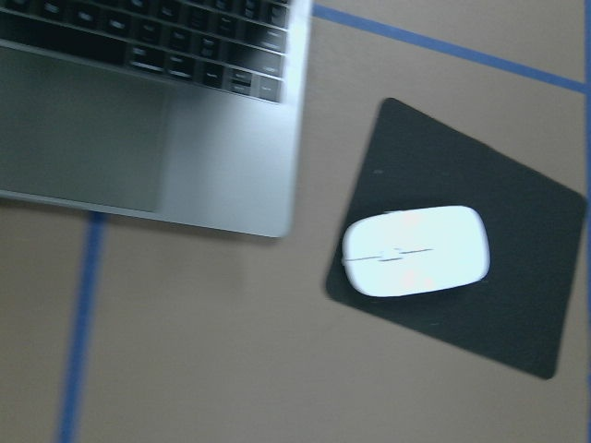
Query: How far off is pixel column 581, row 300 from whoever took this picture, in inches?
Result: 14in
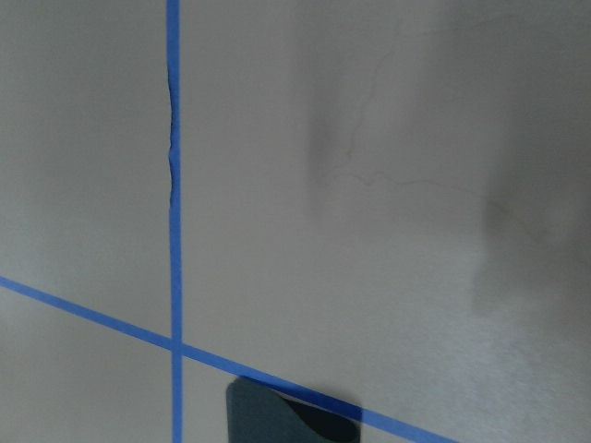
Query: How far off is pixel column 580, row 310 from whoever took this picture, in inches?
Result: 8in
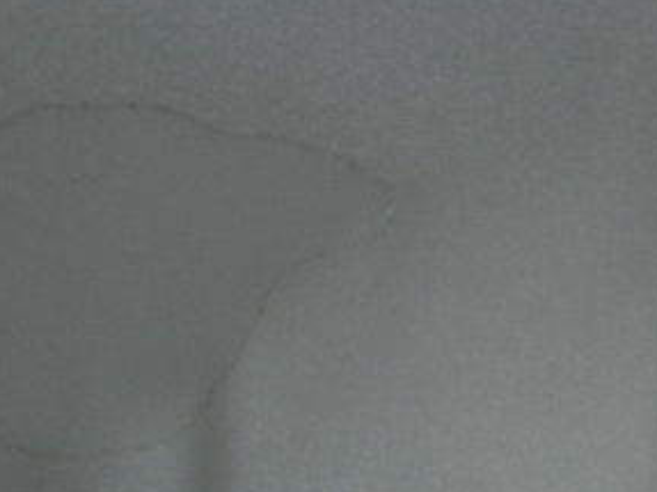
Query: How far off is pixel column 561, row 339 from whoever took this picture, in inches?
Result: 8in
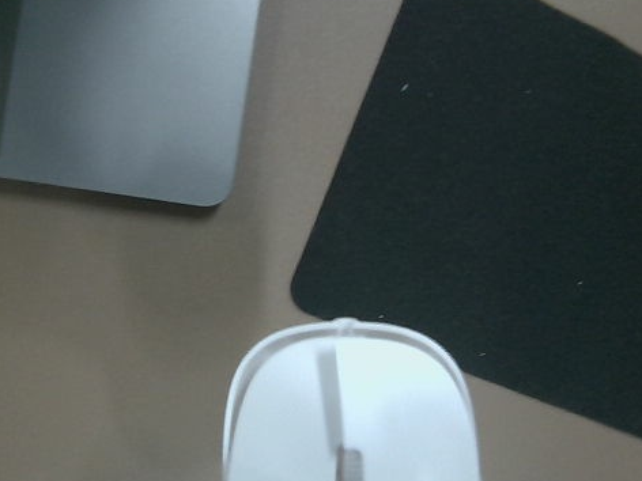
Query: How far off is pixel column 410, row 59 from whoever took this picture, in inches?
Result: 11in
